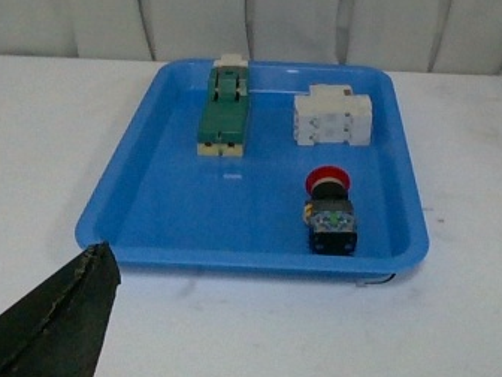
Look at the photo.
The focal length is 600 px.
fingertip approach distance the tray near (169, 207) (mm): 332
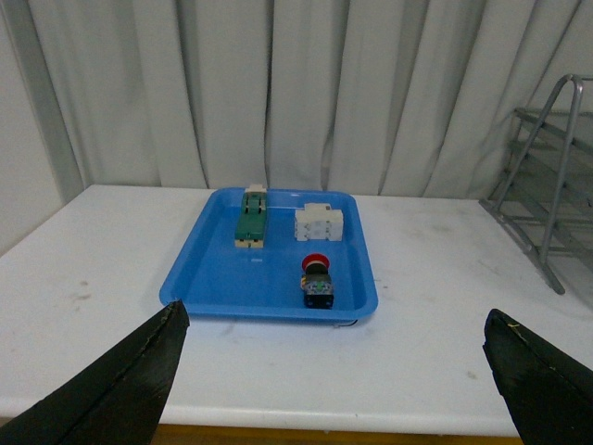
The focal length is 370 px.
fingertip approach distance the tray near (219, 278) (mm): 332
